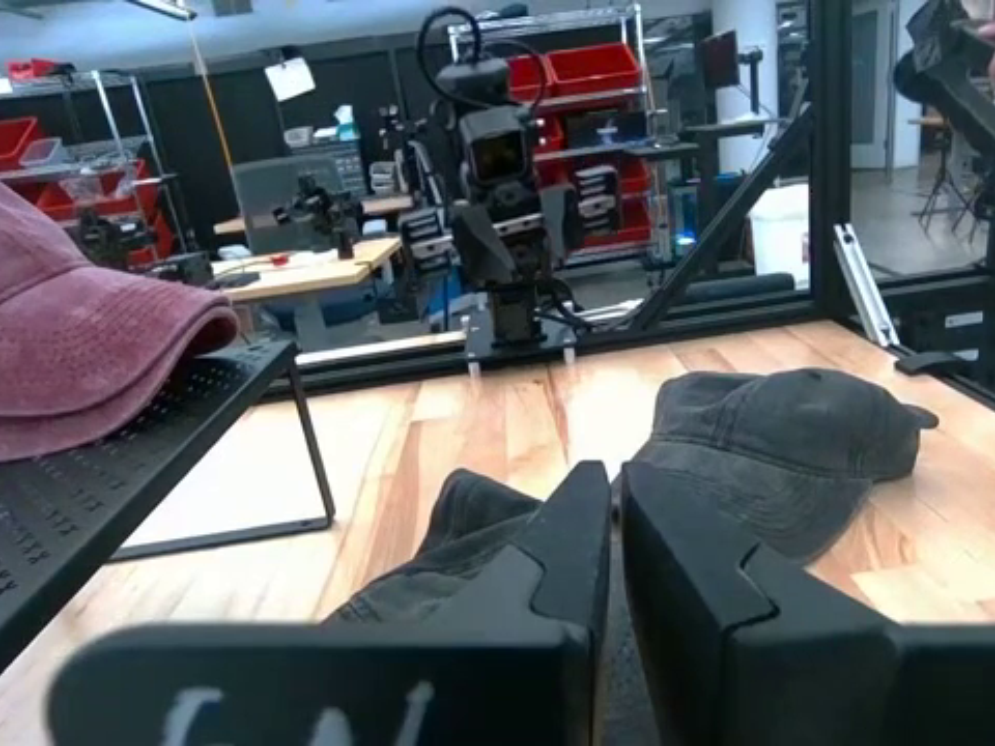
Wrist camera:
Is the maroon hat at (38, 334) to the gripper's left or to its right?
Left.
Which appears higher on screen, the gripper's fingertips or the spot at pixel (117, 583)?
The gripper's fingertips.
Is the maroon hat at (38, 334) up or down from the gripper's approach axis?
Down.
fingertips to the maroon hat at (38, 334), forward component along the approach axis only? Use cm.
20.1 cm.
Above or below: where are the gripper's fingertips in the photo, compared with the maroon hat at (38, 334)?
Below.
